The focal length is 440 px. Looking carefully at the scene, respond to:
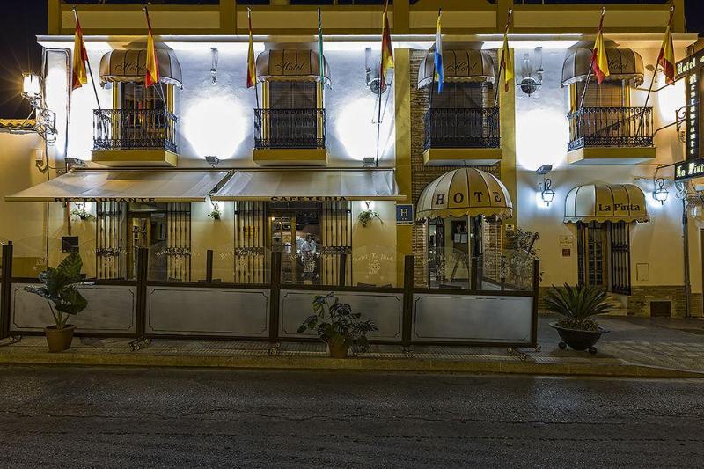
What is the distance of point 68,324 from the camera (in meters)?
8.30

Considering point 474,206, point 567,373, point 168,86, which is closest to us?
point 567,373

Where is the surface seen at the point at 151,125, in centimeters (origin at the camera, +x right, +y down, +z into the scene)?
(-584, -318, 1298)

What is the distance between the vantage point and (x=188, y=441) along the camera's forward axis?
4.70 metres

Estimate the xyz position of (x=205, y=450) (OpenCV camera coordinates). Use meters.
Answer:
(-1.49, 2.19, 4.51)

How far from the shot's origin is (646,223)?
42.7ft

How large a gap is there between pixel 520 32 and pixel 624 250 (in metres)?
7.09

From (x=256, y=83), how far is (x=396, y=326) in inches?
330

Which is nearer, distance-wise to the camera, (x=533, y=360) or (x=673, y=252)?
(x=533, y=360)

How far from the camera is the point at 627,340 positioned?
31.8 feet

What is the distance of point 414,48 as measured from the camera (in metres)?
13.5

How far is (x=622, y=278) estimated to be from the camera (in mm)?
13180

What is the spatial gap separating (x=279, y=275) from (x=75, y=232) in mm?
8487

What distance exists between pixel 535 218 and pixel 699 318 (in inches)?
208

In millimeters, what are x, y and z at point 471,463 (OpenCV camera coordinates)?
(1161, 2228, 4332)

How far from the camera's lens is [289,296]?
323 inches

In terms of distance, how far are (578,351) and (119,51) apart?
13.7m

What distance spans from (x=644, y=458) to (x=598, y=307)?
14.5ft

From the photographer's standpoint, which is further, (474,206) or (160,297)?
(474,206)

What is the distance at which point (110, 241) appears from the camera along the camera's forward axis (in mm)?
13172

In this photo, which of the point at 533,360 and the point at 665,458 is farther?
the point at 533,360

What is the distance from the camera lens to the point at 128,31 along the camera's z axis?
509 inches

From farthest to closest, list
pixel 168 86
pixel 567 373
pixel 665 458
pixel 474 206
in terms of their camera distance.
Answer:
pixel 168 86, pixel 474 206, pixel 567 373, pixel 665 458
